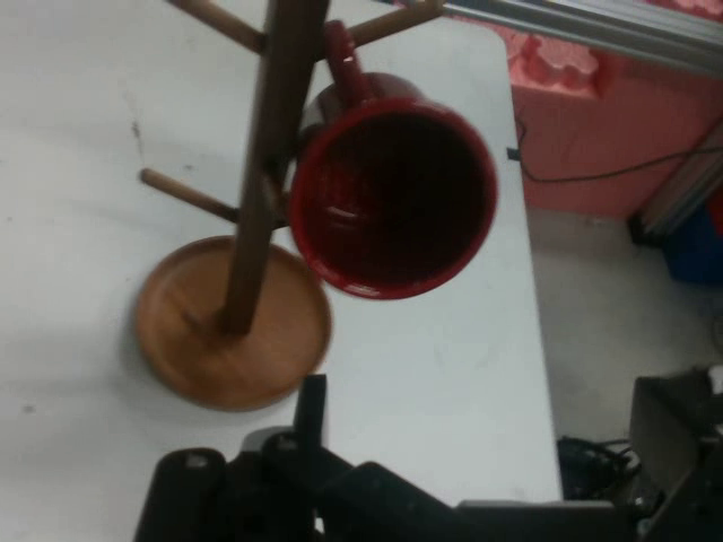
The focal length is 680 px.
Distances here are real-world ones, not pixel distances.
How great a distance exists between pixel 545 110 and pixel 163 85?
837 mm

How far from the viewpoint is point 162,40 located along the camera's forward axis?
0.704 metres

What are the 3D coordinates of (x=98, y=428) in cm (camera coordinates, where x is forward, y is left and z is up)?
(46.9, 17.9, -10.8)

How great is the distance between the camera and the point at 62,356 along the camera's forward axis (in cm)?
49.2

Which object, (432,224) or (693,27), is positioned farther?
(693,27)

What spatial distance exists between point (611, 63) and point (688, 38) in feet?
0.503

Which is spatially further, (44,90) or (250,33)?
(44,90)

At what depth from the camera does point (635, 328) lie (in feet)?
4.676

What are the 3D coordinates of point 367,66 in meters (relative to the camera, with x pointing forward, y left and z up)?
(0.760, -0.006, 0.227)

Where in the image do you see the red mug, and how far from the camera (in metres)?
[391, 197], 0.401 metres

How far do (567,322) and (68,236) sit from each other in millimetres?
1075

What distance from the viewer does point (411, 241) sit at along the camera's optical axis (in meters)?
0.381

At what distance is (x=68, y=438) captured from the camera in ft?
1.513

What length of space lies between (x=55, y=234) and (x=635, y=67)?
1.035m

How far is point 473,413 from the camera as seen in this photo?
0.543 metres

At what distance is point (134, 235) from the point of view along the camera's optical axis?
564 mm

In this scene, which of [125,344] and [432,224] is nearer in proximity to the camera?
[432,224]

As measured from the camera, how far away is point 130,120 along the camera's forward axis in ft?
2.076

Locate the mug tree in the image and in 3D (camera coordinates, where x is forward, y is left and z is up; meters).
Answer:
(266, 159), at (0.360, 0.051, 0.058)
